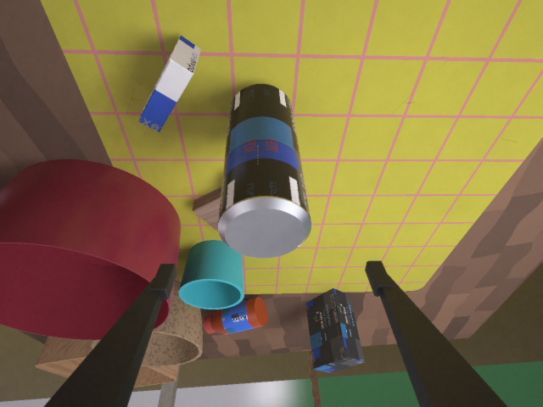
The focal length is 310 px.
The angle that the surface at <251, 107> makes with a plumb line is 0 deg.
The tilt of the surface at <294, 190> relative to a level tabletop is 90 deg.
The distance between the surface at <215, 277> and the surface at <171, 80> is 0.226m.
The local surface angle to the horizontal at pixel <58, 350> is 90 deg.
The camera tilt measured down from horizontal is 43 deg.
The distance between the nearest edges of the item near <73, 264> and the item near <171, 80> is 0.090m.
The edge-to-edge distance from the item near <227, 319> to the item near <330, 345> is 0.067m.
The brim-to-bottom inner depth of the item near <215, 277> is 0.052m.
